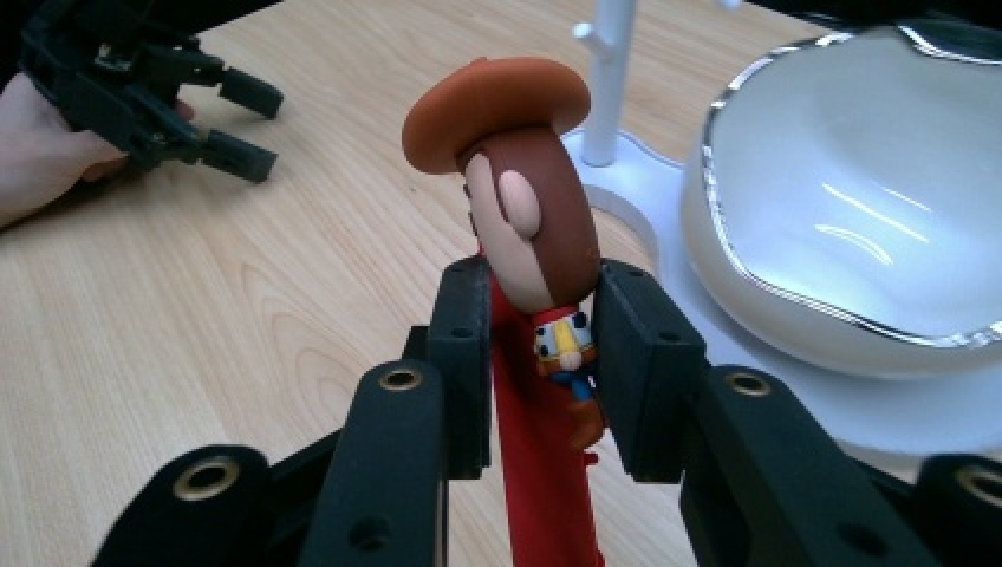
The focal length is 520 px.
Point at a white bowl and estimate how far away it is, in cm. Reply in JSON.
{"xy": [844, 199], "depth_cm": 24.4}
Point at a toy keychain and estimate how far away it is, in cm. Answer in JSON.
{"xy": [488, 121], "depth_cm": 9.3}
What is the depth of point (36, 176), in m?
0.30
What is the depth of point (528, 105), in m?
0.09
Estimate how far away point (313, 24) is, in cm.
47.5
